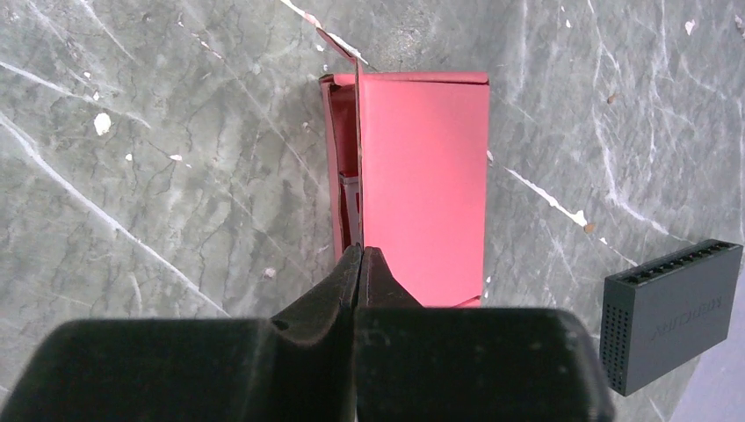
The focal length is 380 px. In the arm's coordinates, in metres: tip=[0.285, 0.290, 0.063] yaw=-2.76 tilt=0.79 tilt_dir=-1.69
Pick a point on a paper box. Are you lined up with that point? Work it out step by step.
Paper box: pixel (407, 119)
Going straight down, the gripper lands at: (322, 226)
Gap right in the picture: about 0.027 m
Gap up in the picture: about 0.053 m
Picture right, in the arm's axes = (cos(yaw), sin(yaw)) = (cos(-2.76), sin(-2.76)) = (-0.928, -0.372)
Picture up, in the arm's axes = (-sin(yaw), cos(yaw)) = (0.372, -0.928)
Move = gap right * picture right + gap up * picture up = 0.027 * (-0.928, -0.372) + 0.053 * (0.372, -0.928) = (-0.005, -0.059) m
Goal = tip + move = (0.285, 0.290) + (-0.005, -0.059) = (0.280, 0.231) m
Length of the move = sqrt((-0.005)^2 + (-0.059)^2) = 0.059 m
Lined up (within 0.02 m)? 0.059 >= 0.02, so no
